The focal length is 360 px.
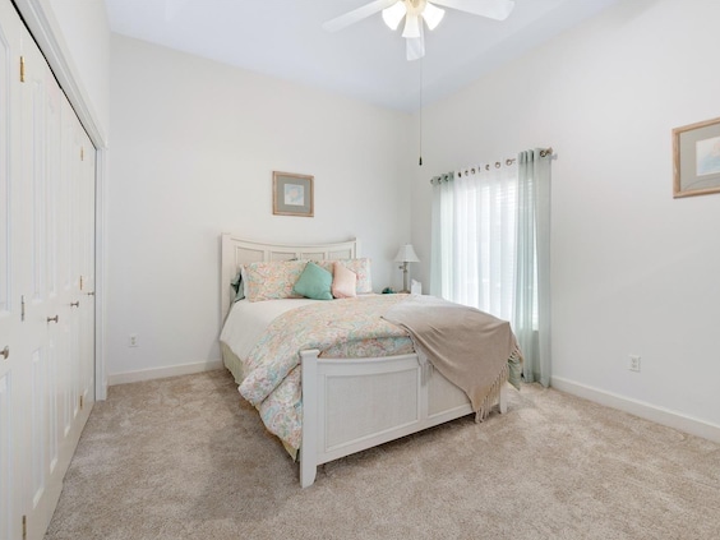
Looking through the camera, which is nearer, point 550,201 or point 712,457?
point 712,457

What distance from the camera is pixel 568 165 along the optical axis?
2.84 meters

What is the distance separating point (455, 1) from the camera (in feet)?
6.92

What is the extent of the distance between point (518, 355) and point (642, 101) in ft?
6.44

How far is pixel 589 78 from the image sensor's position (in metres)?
2.70

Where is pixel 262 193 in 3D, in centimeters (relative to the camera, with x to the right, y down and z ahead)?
(-99, -79, 375)

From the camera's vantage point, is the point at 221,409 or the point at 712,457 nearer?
the point at 712,457

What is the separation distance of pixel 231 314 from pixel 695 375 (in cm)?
347

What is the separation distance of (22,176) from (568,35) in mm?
3590

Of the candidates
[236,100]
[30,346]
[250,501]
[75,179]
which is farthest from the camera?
[236,100]

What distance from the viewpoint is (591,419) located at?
93.9 inches

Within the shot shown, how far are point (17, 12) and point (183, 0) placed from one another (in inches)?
72.0

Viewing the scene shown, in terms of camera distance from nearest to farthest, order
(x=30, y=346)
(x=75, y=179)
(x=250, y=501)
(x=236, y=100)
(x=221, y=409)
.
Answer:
1. (x=30, y=346)
2. (x=250, y=501)
3. (x=75, y=179)
4. (x=221, y=409)
5. (x=236, y=100)

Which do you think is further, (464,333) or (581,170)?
(581,170)

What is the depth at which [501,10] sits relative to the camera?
2082 millimetres

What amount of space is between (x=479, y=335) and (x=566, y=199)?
57.6 inches

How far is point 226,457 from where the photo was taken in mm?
2013

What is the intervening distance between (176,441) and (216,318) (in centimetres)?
147

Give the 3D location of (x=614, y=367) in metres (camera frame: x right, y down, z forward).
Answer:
(1.89, 0.72, 2.58)

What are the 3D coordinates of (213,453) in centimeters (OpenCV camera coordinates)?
(-81, 103, 206)

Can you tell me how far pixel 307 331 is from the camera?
1.95 meters

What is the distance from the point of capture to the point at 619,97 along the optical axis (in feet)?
8.29

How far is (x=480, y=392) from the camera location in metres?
2.31
